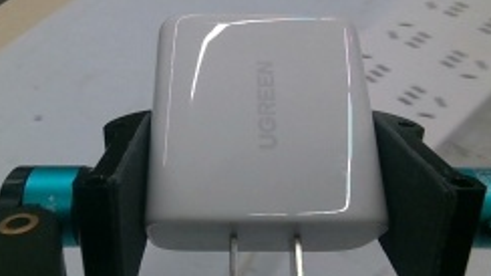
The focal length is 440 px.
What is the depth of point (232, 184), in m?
0.091
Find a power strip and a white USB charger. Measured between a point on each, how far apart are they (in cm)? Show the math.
Power strip: at (465, 31), depth ≈ 28.2 cm
White USB charger: at (264, 182), depth ≈ 9.1 cm
Gap across the image ≈ 17.0 cm
Depth gap = 28.2 − 9.1 = 19.1 cm
Straight-line distance = √(gap across the image² + depth gap²) = √(17.0² + 19.1²) = 25.6 cm
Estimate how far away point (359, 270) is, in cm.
22.7
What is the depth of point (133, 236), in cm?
8.6
